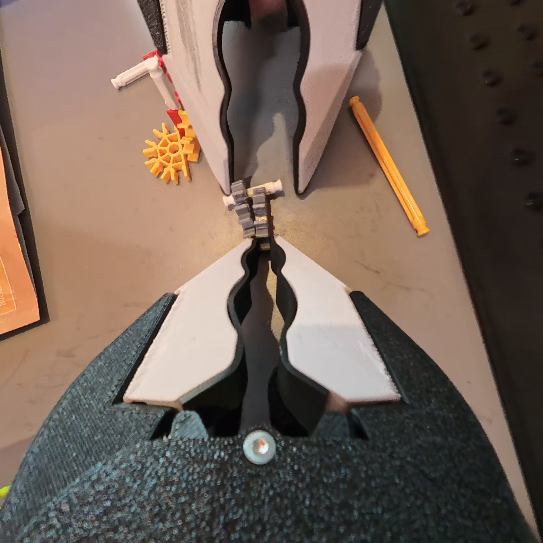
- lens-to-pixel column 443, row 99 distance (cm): 14.4
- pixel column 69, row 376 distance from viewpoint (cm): 15.0
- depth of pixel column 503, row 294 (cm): 12.9
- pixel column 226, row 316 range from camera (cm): 8.5
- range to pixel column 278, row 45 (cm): 17.3
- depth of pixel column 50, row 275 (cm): 16.0
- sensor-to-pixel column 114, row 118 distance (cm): 17.3
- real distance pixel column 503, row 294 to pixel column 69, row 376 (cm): 22.1
